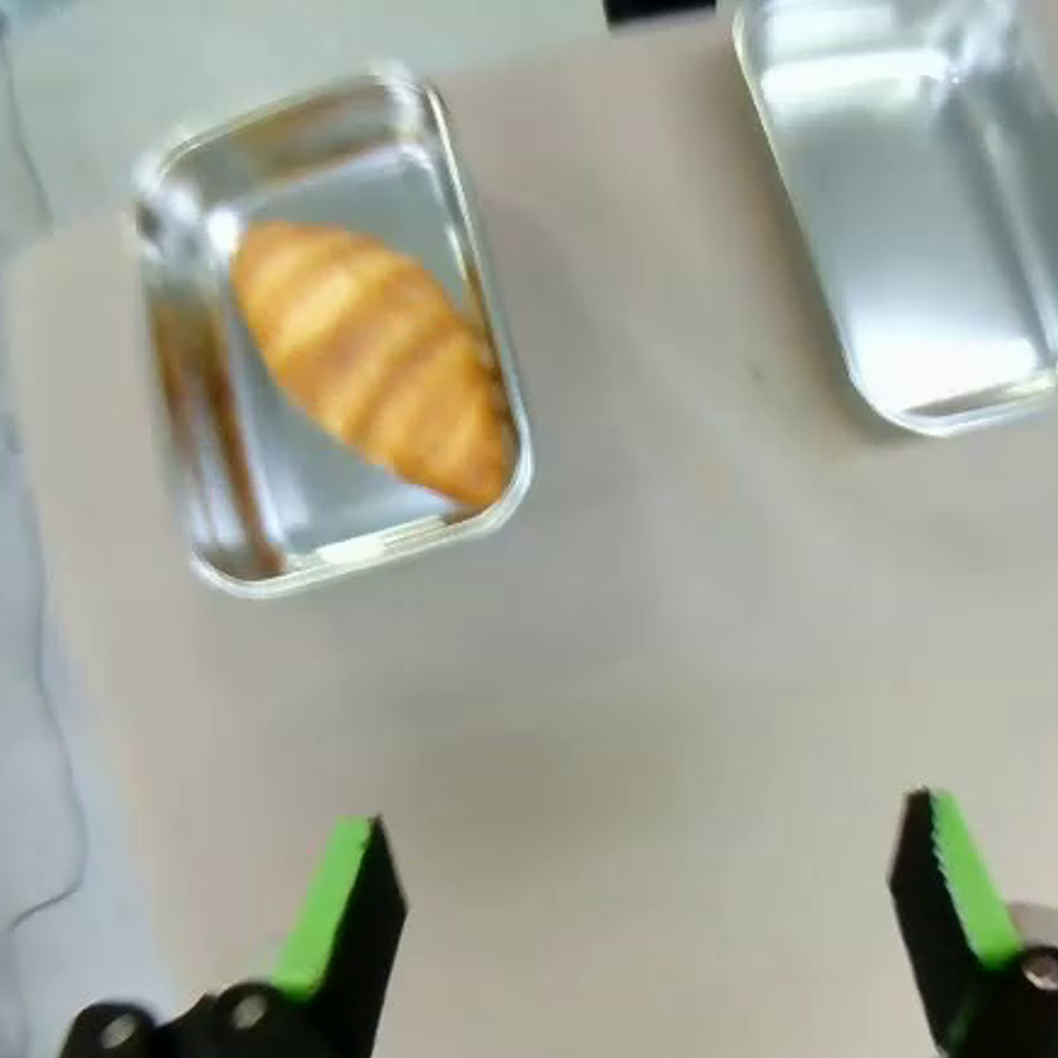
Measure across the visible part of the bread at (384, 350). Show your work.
True size ≈ 6.7 cm
Edge pixels: (318, 425), (439, 289)
Apparent size = √((439 − 318)² + (425 − 289)²) = 182 px
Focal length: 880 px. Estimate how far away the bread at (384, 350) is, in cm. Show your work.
Distance from the camera = focal length × true size / apparent size = 880 × 6.7 / 182 = 32.4 cm
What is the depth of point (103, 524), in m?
0.352
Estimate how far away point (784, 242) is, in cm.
33.4
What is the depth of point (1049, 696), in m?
0.338
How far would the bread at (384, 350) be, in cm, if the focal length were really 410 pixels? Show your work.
Distance from the camera = focal length × true size / apparent size = 410 × 6.7 / 182 = 15.1 cm
